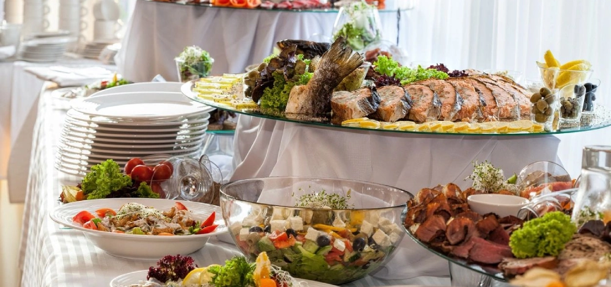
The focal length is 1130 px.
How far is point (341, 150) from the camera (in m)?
1.81
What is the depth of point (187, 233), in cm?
171.9
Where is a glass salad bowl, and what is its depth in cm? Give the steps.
Pixel: (316, 224)
Endpoints: (222, 213), (404, 233)
Span in the image = sqrt((404 - 222)**2 + (233 - 213)**2) = 183 px
True span ~ 25.5 cm
Depth = focal length * true span / span in the image = 1130 * 25.5 / 183 = 157.5 cm
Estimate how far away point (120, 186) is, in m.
1.92
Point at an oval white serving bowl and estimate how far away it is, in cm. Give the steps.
Pixel: (140, 241)
Endpoints: (51, 217), (226, 231)
Span in the image = sqrt((226 - 51)**2 + (231 - 217)**2) = 176 px
True span ~ 26.5 cm
Depth = focal length * true span / span in the image = 1130 * 26.5 / 176 = 170.1 cm
